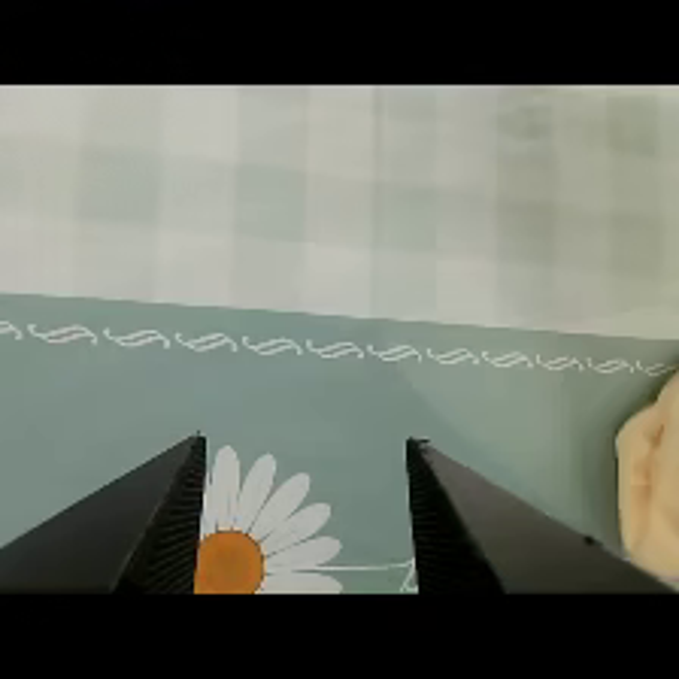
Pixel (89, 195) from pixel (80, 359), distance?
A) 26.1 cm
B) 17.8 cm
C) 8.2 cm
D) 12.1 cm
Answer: C) 8.2 cm
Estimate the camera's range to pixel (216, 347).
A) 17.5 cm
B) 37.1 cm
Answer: B) 37.1 cm
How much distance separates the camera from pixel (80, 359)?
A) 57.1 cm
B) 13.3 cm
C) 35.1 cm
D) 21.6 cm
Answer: C) 35.1 cm
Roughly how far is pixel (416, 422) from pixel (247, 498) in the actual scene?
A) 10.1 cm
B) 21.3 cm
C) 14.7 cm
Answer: A) 10.1 cm
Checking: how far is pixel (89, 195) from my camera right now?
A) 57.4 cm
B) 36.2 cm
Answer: B) 36.2 cm
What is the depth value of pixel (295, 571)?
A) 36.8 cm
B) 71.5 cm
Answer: A) 36.8 cm
